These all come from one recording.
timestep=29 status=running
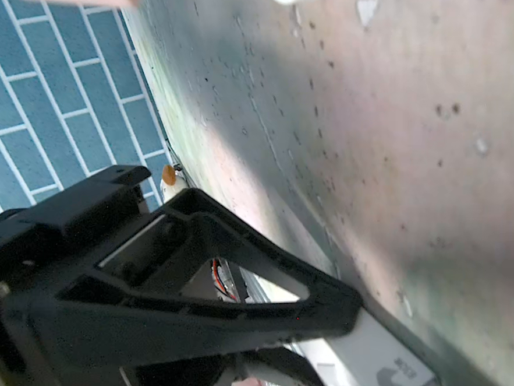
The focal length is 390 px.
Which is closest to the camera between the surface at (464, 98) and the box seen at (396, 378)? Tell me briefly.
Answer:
The surface at (464, 98), by the look of it.
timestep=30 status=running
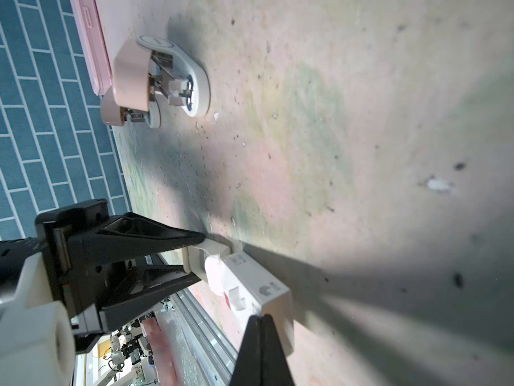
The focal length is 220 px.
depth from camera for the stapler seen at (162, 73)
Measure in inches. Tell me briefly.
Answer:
5.5 inches.
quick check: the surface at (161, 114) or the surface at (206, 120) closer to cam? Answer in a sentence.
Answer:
I'd say the surface at (206, 120).
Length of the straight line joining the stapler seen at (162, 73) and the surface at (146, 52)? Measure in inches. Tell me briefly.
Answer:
Approximately 0.5 inches.
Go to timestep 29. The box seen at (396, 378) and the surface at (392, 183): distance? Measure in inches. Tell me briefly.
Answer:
Best guess: 1.7 inches.
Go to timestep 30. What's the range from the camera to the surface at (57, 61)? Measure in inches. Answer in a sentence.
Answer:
I'd say 23.3 inches.
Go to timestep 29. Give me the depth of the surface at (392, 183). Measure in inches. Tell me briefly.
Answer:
Roughly 3.1 inches.
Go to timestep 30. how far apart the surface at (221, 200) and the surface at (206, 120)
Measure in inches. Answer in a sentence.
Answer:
I'd say 2.0 inches.
